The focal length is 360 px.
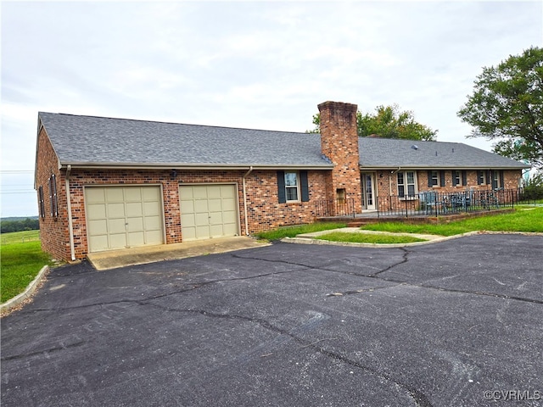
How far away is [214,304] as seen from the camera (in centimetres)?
551

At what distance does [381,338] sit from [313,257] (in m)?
5.50

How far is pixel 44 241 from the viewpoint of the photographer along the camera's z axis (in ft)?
58.1

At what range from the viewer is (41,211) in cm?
1773

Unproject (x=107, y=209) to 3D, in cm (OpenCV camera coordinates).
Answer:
(-557, 22, 1223)

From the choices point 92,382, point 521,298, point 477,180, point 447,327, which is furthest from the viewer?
point 477,180

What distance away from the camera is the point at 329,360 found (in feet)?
11.1

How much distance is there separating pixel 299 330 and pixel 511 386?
207 centimetres

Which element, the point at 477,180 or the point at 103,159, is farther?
the point at 477,180

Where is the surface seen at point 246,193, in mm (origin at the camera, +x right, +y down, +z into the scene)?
(-1052, -410, 15172)

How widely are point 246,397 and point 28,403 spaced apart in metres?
1.87

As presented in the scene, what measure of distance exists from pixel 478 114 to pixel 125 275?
3750cm

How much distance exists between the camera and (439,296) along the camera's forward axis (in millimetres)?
5180

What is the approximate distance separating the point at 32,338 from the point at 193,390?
2.98 metres

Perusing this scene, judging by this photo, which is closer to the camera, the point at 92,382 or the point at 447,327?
the point at 92,382

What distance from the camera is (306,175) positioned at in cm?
1691

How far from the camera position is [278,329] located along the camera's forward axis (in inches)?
168

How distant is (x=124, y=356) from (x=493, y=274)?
5966 millimetres

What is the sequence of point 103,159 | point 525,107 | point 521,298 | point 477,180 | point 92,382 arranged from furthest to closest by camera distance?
point 525,107, point 477,180, point 103,159, point 521,298, point 92,382

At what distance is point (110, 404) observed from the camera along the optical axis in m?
2.92

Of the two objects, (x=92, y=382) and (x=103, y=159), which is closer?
(x=92, y=382)

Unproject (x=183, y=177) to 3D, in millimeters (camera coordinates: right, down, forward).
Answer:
(-3333, -982, 13695)

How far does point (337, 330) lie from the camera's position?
410cm
